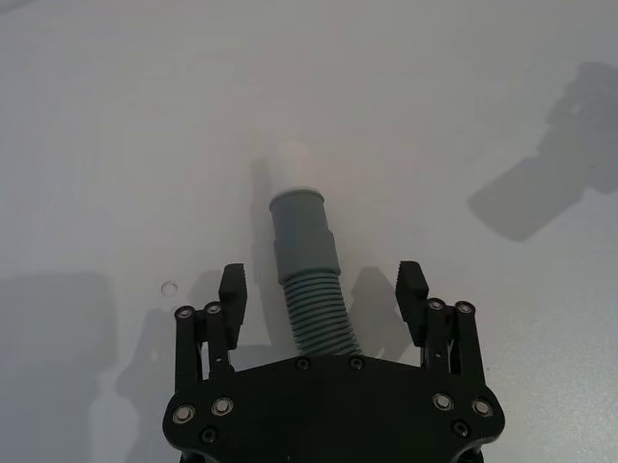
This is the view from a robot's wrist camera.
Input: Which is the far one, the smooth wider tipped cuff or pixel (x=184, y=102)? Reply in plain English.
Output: Pixel (x=184, y=102) is further.
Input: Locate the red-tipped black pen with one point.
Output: There isn't a red-tipped black pen in this view.
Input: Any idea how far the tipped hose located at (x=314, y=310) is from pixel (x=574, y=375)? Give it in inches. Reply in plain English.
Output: Roughly 4.3 inches in a straight line.
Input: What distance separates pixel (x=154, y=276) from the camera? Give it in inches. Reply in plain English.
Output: It's 7.4 inches away.
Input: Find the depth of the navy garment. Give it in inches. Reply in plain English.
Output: I can't answer that: there isn't a navy garment in the photo.
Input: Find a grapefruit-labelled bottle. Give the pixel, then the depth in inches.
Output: I can't find the grapefruit-labelled bottle in this picture.
